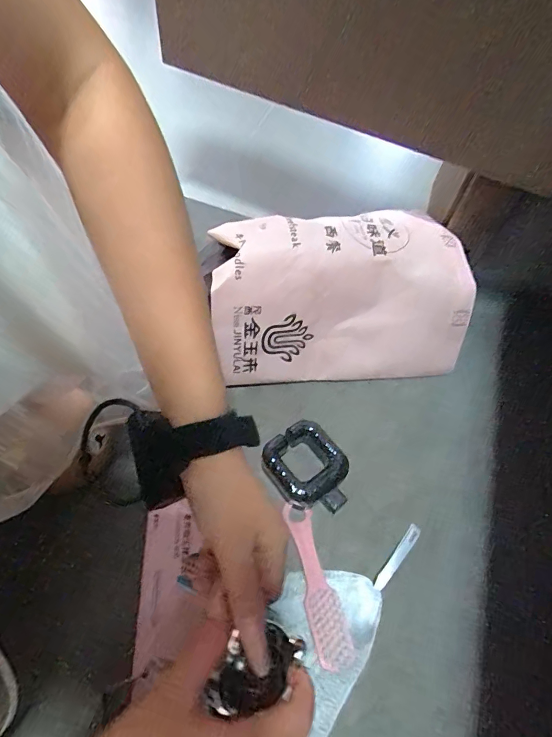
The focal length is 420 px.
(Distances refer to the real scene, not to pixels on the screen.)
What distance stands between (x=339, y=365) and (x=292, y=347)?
0.219 feet

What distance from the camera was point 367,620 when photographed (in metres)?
0.383

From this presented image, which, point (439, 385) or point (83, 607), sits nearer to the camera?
point (83, 607)

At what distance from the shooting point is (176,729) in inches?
7.34

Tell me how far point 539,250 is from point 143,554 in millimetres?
559

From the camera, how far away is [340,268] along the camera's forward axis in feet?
1.529

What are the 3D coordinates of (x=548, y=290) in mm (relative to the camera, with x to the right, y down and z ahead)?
(348, -99, 532)

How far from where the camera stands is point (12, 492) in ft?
0.985

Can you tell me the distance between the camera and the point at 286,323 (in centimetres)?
47.8

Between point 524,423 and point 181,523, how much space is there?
0.393 metres

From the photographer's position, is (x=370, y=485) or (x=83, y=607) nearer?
(x=83, y=607)

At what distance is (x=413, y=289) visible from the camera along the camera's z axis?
0.488 meters

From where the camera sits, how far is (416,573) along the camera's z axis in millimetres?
421

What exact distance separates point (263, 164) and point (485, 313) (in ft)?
1.515

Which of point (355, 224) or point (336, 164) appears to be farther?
point (336, 164)

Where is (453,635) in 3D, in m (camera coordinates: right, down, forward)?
(0.170, 0.254, 0.397)

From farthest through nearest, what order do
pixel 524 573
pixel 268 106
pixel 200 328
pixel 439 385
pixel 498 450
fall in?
1. pixel 268 106
2. pixel 439 385
3. pixel 498 450
4. pixel 524 573
5. pixel 200 328

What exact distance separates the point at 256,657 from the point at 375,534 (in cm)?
25.3

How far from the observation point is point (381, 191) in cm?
64.6

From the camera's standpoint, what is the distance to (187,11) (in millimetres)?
430

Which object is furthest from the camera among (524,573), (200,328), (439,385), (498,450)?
(439,385)

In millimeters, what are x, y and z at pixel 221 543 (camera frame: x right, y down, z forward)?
(-33, 106, 253)

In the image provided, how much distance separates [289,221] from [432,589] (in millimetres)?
410
